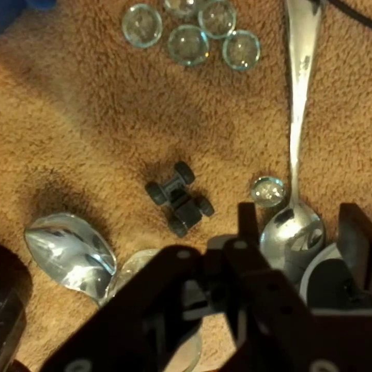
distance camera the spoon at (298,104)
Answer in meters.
0.198 m
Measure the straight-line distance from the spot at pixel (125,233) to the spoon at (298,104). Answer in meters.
0.119 m
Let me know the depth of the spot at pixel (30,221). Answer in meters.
0.217 m
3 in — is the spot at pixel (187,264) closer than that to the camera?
no
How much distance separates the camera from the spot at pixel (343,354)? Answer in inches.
2.8 in
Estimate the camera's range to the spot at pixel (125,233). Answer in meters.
0.219 m
